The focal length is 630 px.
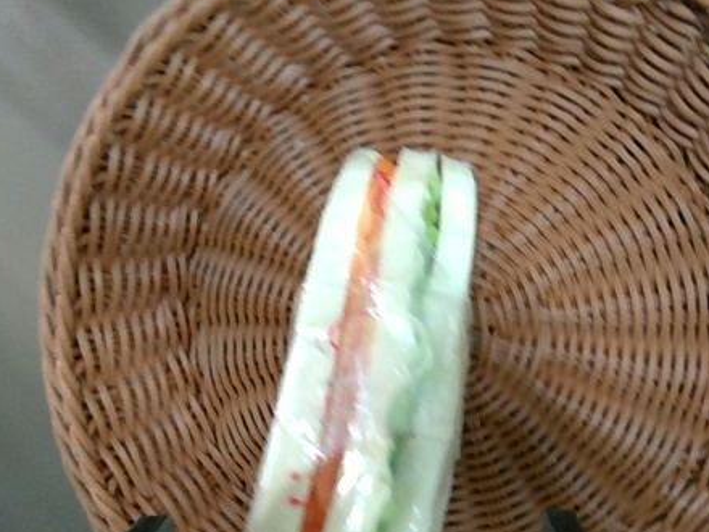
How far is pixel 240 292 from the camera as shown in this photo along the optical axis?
267 millimetres

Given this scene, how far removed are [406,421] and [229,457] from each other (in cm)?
13.7

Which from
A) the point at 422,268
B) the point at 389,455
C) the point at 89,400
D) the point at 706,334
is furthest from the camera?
the point at 89,400

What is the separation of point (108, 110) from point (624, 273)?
19.8cm

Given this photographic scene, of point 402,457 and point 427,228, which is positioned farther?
point 427,228

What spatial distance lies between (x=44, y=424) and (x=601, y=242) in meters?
0.270

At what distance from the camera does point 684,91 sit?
206 mm

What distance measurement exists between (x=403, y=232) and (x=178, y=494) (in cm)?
14.5

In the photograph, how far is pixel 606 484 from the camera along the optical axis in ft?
0.755

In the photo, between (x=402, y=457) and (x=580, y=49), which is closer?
(x=402, y=457)

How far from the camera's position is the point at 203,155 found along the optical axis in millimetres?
263

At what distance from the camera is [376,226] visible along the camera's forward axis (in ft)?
0.667

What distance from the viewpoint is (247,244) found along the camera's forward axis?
0.266 meters

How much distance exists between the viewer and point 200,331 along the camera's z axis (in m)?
0.277

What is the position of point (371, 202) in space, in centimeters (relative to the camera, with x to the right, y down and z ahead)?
(0.6, -2.1, 20.9)

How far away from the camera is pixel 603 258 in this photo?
0.229m

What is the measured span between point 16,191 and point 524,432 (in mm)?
259

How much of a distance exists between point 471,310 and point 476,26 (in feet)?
0.353

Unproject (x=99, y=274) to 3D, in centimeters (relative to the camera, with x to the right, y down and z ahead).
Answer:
(-9.9, 0.4, 25.0)

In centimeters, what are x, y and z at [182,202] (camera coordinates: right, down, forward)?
(-7.1, -2.6, 26.9)

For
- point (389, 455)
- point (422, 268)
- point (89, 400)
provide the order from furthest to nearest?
point (89, 400)
point (422, 268)
point (389, 455)

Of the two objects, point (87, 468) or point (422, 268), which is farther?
point (87, 468)

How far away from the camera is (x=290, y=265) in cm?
25.8
